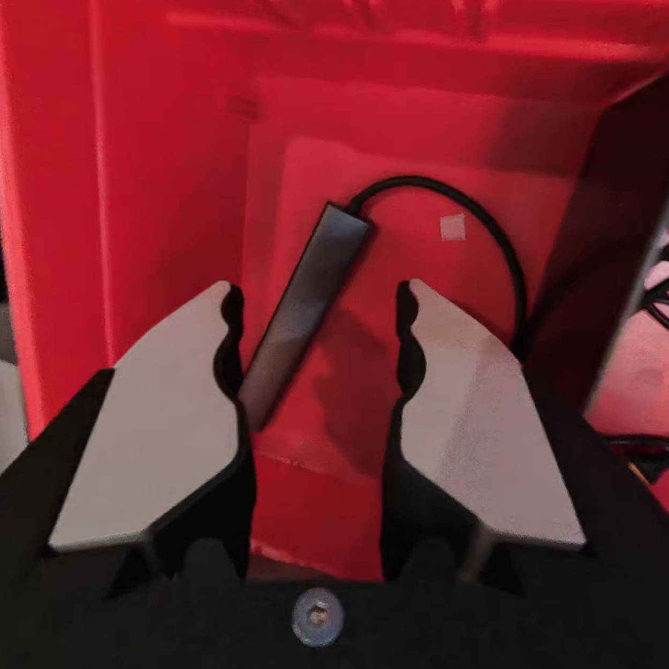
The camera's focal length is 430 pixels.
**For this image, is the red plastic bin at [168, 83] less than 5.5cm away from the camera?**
No

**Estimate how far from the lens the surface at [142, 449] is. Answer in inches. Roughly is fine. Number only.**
3

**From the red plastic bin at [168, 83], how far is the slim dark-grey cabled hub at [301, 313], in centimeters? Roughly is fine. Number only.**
10

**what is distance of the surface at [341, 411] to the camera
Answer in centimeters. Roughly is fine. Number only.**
21

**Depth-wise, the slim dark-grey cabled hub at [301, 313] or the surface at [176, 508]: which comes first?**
surface at [176, 508]

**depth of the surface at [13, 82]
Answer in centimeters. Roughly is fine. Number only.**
9

